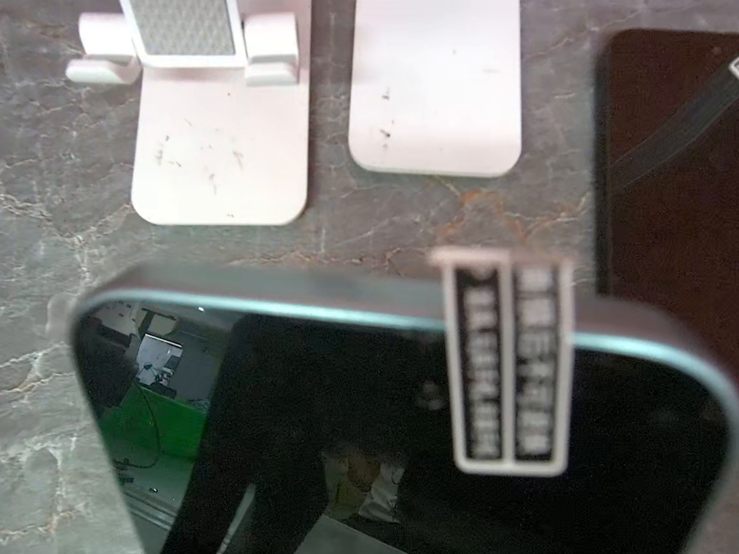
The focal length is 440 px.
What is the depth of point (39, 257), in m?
0.168
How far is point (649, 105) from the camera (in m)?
0.172
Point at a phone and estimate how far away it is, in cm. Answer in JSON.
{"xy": [697, 223], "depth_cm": 16.4}
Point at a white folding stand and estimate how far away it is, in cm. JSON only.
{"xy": [437, 38], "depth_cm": 17.5}
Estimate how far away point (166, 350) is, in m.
0.047
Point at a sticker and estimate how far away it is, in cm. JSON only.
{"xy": [506, 290], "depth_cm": 3.6}
